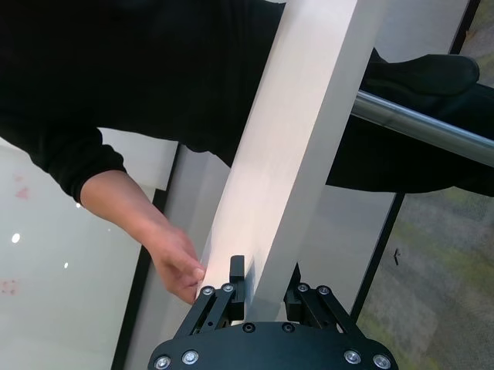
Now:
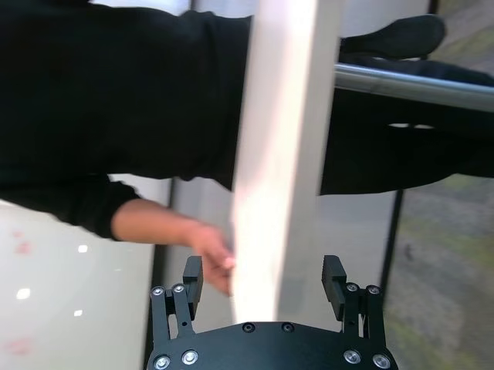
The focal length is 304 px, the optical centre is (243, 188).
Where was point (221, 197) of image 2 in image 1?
[224, 174]
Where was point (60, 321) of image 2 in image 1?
[50, 269]
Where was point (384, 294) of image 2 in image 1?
[366, 292]
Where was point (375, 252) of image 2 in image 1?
[364, 251]
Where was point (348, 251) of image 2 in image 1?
[338, 246]
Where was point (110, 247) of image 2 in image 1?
hidden
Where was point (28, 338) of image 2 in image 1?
[17, 279]
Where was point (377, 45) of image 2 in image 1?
moved
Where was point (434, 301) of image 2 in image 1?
[411, 306]
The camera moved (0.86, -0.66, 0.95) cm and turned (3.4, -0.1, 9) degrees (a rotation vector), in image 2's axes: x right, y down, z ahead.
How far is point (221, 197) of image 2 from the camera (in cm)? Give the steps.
Same point in image 1: (224, 174)
Lens distortion: small
Corrected for the turn = (224, 174) rotated by (-3.4, 0.1, -9) degrees = (224, 195)
Parallax in x = 224 - 221 = 3 px, too small to triangulate
Estimated depth ≈ 124.5 cm
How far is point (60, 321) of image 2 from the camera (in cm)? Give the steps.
Same point in image 1: (50, 269)
Lens distortion: small
Corrected for the turn = (50, 269) rotated by (-3.4, 0.1, -9) degrees = (63, 318)
Parallax in x = 63 - 60 = 3 px, too small to triangulate
Estimated depth ≈ 124.2 cm
